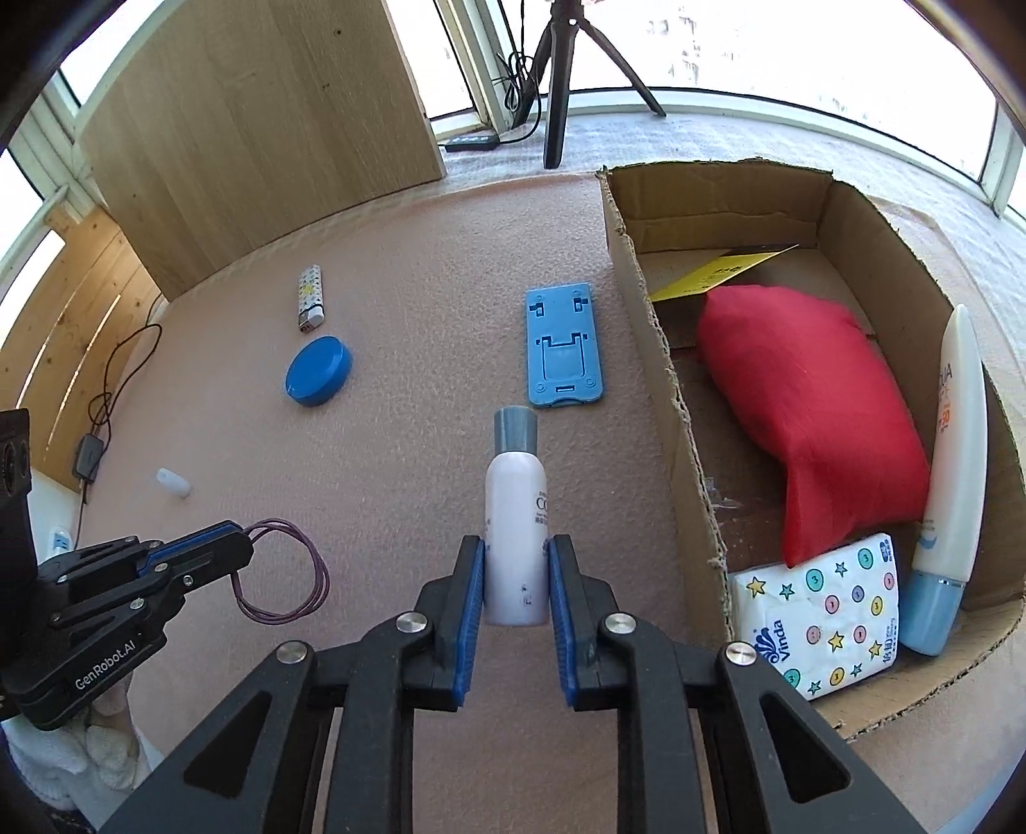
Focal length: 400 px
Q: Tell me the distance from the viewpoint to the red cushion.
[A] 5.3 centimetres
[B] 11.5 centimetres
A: [B] 11.5 centimetres
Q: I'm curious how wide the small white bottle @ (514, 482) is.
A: 1.9 centimetres
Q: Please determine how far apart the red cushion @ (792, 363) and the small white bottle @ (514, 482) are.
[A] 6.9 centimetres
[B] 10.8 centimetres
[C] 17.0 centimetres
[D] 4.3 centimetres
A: [B] 10.8 centimetres
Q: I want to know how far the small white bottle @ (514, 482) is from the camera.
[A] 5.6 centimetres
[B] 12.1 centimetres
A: [B] 12.1 centimetres
